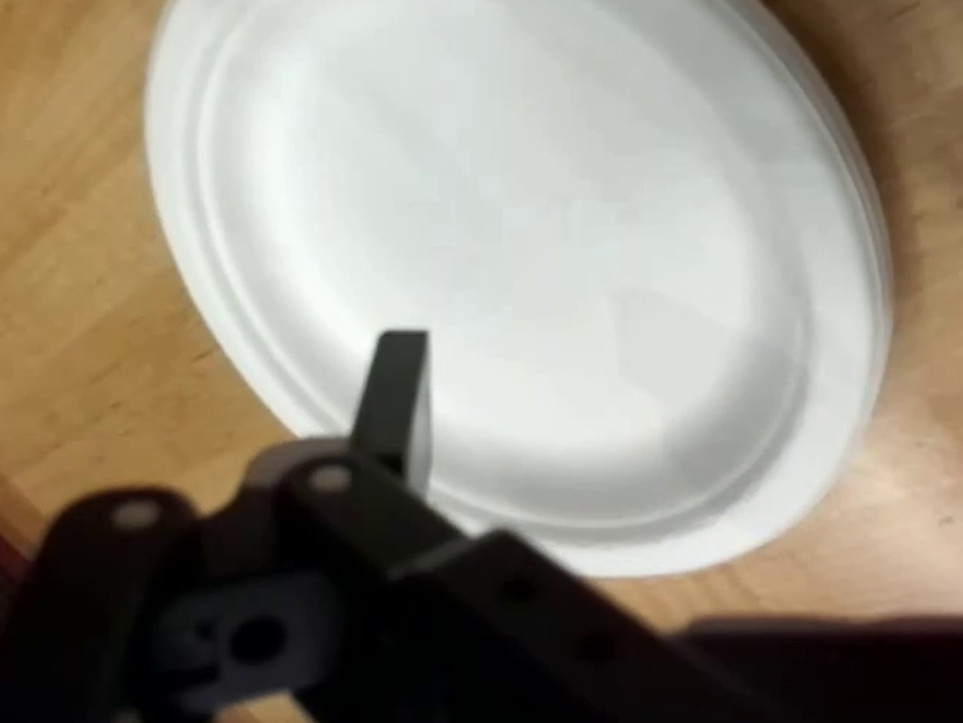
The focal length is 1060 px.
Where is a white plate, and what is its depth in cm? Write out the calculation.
Position in the image: (503, 148)
Edges: (166, 8), (874, 395)
Size in the image = √((874 − 166)² + (395 − 8)²) = 807 px
True size ≈ 14.4 cm
Distance from the camera = focal length × true size / size in the image = 1060 × 14.4 / 807 = 18.9 cm
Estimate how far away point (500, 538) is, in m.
0.096
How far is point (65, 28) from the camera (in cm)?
24.2
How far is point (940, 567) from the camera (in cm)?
21.5
